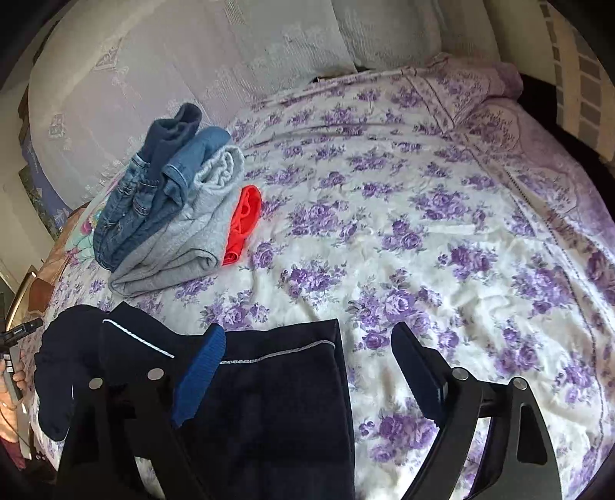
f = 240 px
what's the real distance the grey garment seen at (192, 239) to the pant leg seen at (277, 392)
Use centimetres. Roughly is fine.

18 centimetres

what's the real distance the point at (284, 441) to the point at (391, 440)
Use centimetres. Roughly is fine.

7 centimetres

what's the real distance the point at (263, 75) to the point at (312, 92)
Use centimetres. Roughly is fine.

15 centimetres

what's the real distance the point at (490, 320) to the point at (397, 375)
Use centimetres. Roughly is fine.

9 centimetres

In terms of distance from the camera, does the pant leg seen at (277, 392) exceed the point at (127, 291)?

no

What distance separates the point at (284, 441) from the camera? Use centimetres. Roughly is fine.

13 centimetres

